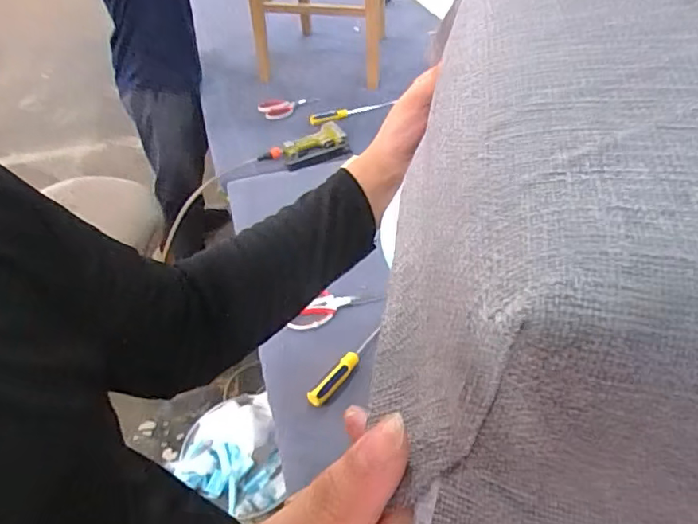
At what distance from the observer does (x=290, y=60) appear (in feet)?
6.83

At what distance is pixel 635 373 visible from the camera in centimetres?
10.9

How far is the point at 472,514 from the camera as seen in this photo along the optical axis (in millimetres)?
153

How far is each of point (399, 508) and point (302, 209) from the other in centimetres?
39.7

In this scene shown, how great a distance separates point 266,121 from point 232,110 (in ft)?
0.65

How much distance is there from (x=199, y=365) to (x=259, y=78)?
1711 mm

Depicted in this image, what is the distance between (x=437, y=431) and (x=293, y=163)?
133.8 cm

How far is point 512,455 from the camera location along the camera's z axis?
0.459ft

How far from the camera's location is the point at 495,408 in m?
0.13

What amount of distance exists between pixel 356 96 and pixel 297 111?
0.738 ft

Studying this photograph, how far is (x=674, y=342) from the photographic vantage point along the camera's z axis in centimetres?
10.7

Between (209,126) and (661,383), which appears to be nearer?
(661,383)

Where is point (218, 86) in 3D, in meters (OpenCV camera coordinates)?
(-0.474, -0.637, 1.946)

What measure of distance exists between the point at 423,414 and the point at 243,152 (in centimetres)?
159.0

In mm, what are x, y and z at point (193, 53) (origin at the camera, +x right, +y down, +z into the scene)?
(-533, -712, 1833)

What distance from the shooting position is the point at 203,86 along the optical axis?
190.4cm

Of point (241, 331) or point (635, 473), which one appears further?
point (241, 331)

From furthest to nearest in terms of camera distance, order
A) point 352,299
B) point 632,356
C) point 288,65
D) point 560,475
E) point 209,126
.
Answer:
point 288,65, point 209,126, point 352,299, point 560,475, point 632,356

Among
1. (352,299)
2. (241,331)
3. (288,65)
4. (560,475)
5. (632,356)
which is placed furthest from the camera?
(288,65)

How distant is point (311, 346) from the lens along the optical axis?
101.0 centimetres

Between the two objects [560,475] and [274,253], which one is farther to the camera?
[274,253]

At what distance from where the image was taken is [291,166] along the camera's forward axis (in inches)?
56.94

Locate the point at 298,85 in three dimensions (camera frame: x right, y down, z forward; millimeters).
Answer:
(-176, -608, 1846)
